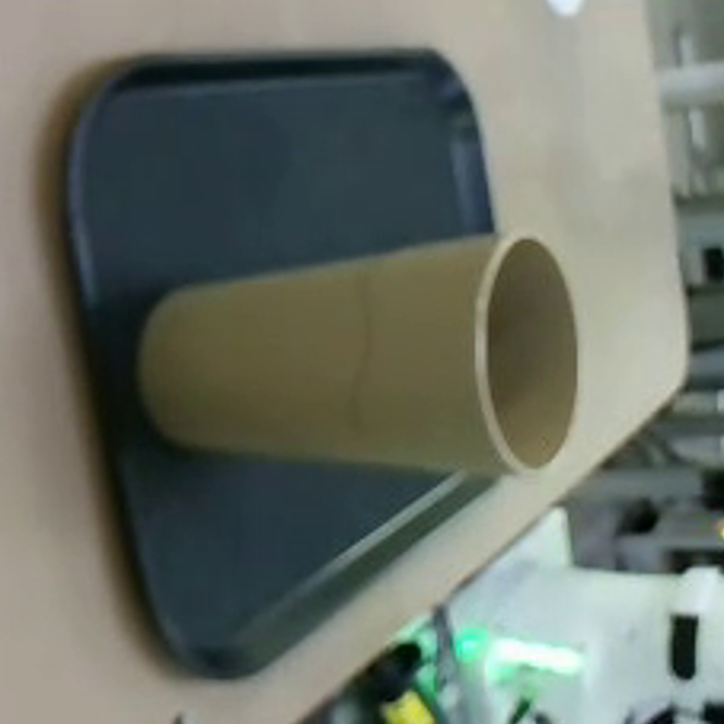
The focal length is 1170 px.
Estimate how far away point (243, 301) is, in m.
0.43
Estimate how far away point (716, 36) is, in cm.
386.2
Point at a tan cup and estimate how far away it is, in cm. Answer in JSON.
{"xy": [425, 355], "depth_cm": 37.2}
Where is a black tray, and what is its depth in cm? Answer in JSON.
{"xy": [250, 164], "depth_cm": 52.1}
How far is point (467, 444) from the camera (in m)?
0.38
